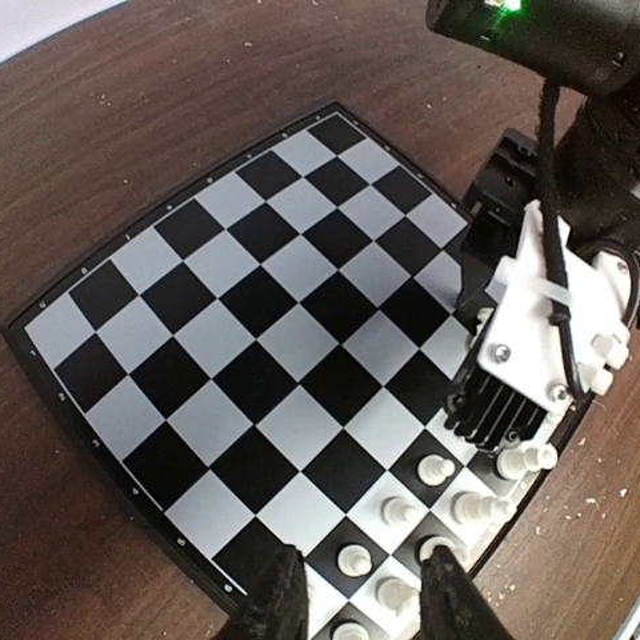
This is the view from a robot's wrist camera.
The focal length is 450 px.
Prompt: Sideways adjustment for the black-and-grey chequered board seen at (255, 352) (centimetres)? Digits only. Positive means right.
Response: -5.7

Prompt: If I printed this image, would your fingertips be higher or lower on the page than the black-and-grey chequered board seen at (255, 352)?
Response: lower

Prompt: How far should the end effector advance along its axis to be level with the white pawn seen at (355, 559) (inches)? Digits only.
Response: 2.9

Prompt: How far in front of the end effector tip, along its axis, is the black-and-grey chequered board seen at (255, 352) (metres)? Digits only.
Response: 0.142

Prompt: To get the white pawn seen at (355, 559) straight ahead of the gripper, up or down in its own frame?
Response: down

